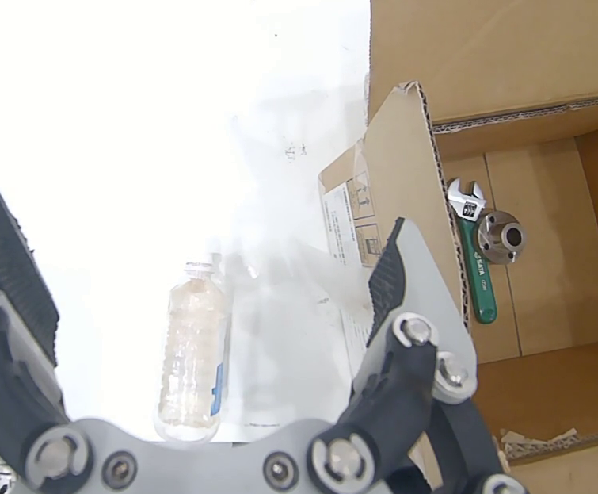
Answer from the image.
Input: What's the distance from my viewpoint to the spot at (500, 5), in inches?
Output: From where the picture was taken, the spot at (500, 5) is about 9.9 in away.
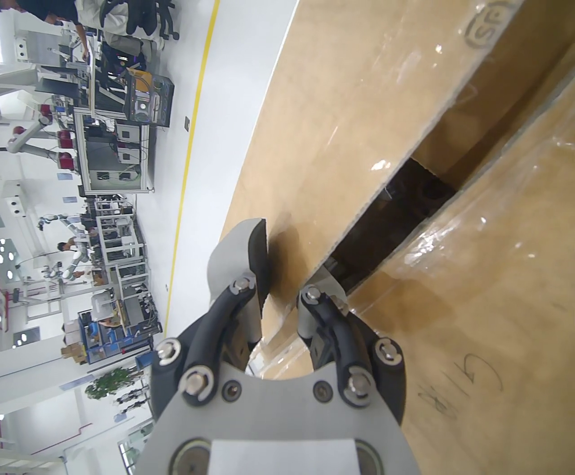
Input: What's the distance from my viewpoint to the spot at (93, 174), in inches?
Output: From where the picture was taken, the spot at (93, 174) is about 111.6 in away.
